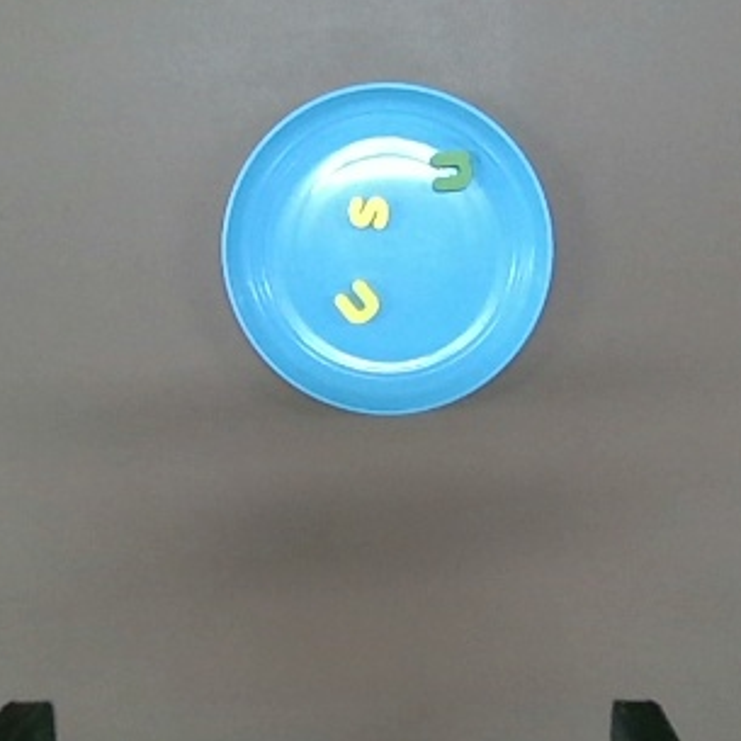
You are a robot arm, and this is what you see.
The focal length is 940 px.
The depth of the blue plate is 58.1 cm.
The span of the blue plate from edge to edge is 19.7 cm.
